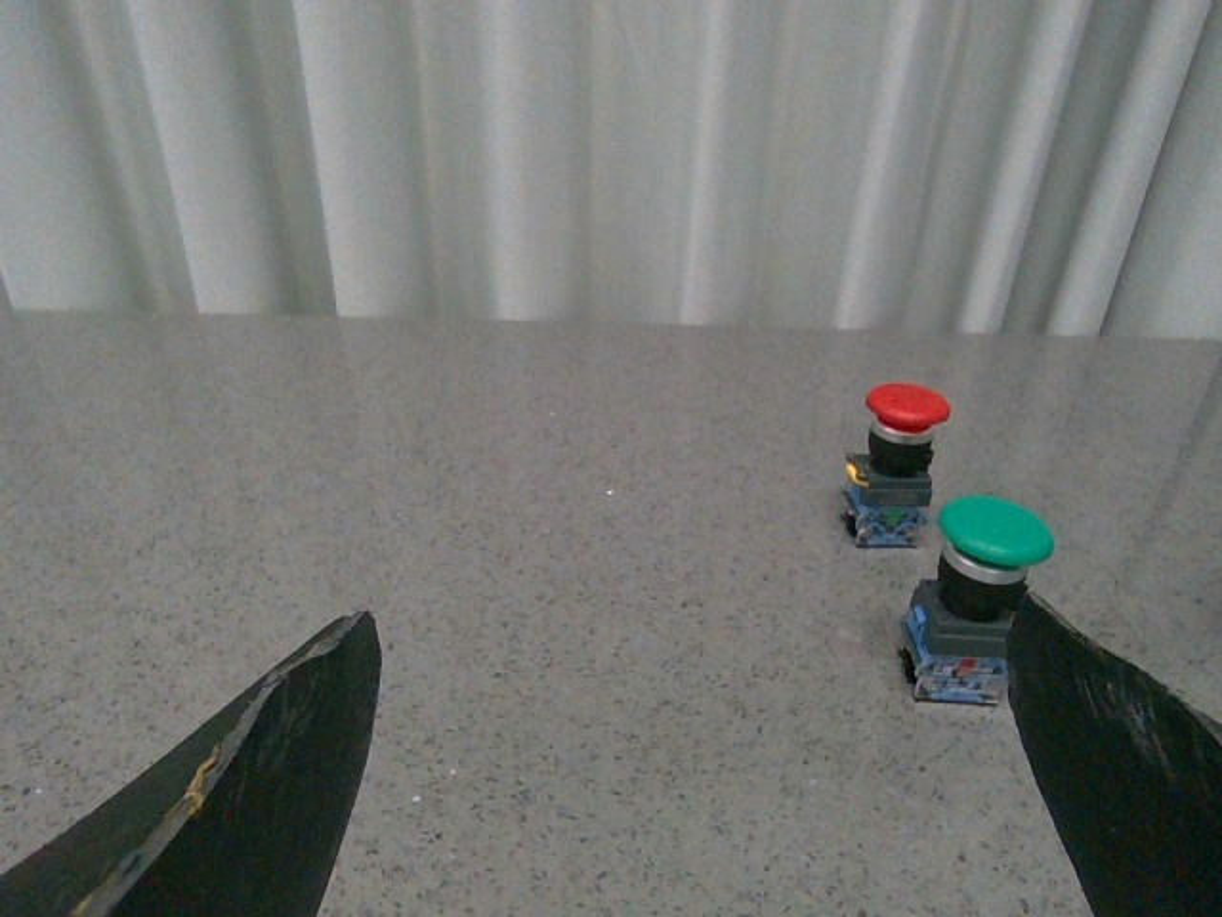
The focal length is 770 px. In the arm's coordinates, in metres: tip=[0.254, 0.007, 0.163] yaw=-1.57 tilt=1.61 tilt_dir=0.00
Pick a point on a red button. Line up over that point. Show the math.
Red button: pixel (898, 461)
Where the gripper would land: below the image
Offset right in the image ≈ 0.128 m
Offset up in the image ≈ 0.231 m
Image right, in the arm's axes = (cos(yaw), sin(yaw)) = (cos(-1.57), sin(-1.57)) = (0.001, -1.000)
Image up, in the arm's axes = (-sin(yaw), cos(yaw)) = (1.000, 0.001)
Move = offset right * image right + offset up * image up = 0.128 * (0.001, -1.000) + 0.231 * (1.000, 0.001) = (0.231, -0.128) m
New position = tip + move = (0.254, 0.007) + (0.231, -0.128) = (0.485, -0.121) m
Length of the move = sqrt(0.231^2 + (-0.128)^2) = 0.264 m
Lined up before the move (within 0.02 m)? 0.264 >= 0.02, so no
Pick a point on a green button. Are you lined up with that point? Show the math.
Green button: pixel (984, 598)
Where the gripper would land: below the image
Offset right in the image ≈ 0.123 m
Offset up in the image ≈ 0.128 m
Image right, in the arm's axes = (cos(yaw), sin(yaw)) = (cos(-1.57), sin(-1.57)) = (0.001, -1.000)
Image up, in the arm's axes = (-sin(yaw), cos(yaw)) = (1.000, 0.001)
Move = offset right * image right + offset up * image up = 0.123 * (0.001, -1.000) + 0.128 * (1.000, 0.001) = (0.128, -0.123) m
New position = tip + move = (0.254, 0.007) + (0.128, -0.123) = (0.382, -0.116) m
Length of the move = sqrt(0.128^2 + (-0.123)^2) = 0.178 m
Lined up (within 0.02 m)? 0.178 >= 0.02, so no
